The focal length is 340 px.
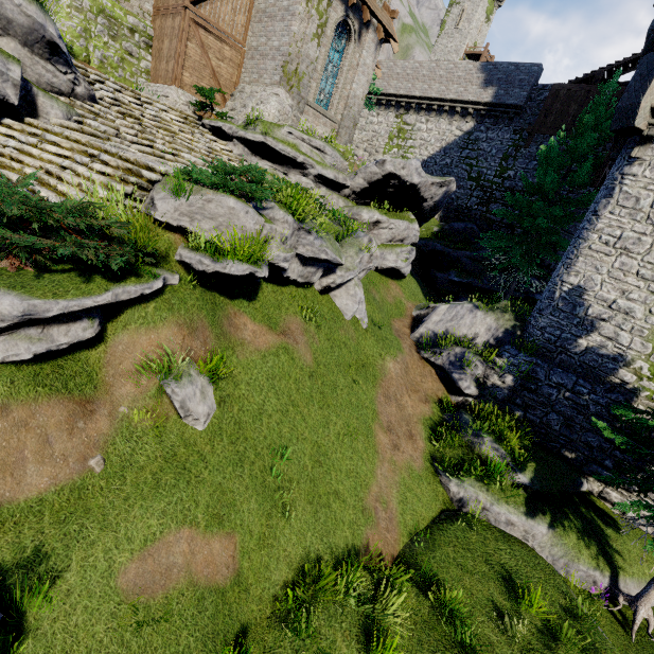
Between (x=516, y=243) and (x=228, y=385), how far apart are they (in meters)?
18.7

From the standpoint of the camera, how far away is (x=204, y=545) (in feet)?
18.2

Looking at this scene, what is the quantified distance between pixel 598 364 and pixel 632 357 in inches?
34.9

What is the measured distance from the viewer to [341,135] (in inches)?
737

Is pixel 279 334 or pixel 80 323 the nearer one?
pixel 80 323

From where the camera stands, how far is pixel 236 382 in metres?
7.40

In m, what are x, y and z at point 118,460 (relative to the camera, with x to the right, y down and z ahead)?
(-3.31, 2.12, 5.37)

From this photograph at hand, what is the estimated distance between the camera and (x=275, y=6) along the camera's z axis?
48.8ft

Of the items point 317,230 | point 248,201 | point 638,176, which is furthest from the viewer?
point 638,176

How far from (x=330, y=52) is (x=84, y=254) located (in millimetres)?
17386

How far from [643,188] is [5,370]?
1609 cm

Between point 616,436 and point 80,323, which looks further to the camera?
point 616,436

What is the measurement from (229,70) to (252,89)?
68.3 inches

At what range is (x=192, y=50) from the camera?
14539 mm

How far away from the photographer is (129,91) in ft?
40.4

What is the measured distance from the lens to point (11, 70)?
7627 millimetres

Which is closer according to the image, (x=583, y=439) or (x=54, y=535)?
(x=54, y=535)

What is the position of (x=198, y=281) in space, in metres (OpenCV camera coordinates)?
(-2.83, -1.01, 7.45)

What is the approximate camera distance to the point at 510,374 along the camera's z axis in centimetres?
1232

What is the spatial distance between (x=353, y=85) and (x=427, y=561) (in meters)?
20.7

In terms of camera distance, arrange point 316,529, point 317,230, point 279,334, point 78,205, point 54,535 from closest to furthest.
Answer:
point 54,535, point 78,205, point 316,529, point 279,334, point 317,230

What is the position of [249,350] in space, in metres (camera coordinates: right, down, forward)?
(-1.83, 0.55, 8.01)

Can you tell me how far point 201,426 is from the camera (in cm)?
640
